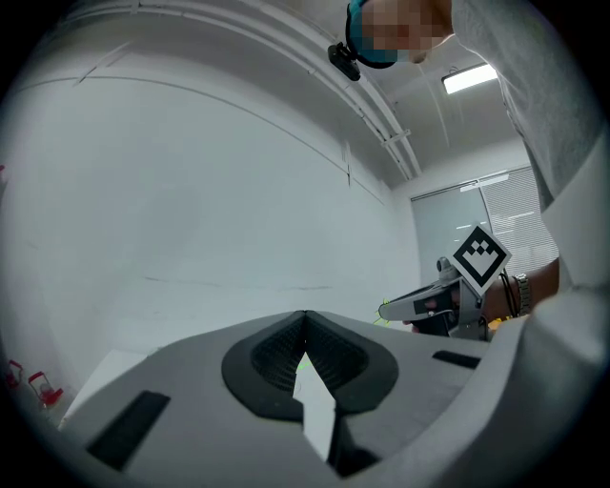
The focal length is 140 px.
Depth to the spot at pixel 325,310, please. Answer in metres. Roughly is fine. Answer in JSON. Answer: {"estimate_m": 0.91}
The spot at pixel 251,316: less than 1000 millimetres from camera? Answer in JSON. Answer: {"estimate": true}
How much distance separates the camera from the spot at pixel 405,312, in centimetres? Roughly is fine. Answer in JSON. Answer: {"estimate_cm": 17}
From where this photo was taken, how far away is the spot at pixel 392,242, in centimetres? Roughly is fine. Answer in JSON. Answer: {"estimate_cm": 183}
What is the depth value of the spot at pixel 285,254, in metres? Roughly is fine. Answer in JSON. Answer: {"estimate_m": 0.79}
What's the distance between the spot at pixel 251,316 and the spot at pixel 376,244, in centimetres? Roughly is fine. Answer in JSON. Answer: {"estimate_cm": 140}
